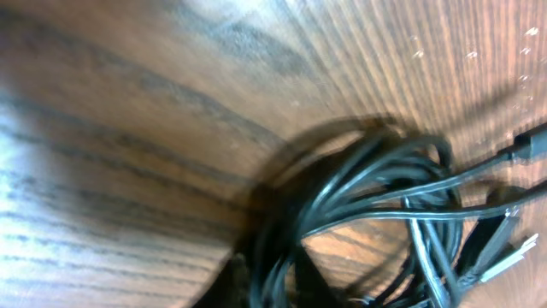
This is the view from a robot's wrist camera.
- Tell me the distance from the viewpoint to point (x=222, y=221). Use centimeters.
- around 9 centimeters
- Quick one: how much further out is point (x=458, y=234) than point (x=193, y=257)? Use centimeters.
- around 4 centimeters
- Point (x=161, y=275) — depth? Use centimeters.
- around 9 centimeters
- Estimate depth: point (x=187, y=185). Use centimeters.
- around 7 centimeters
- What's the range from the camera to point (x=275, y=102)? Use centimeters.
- around 7 centimeters
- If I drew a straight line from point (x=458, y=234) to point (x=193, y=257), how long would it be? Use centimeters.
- around 12 centimeters
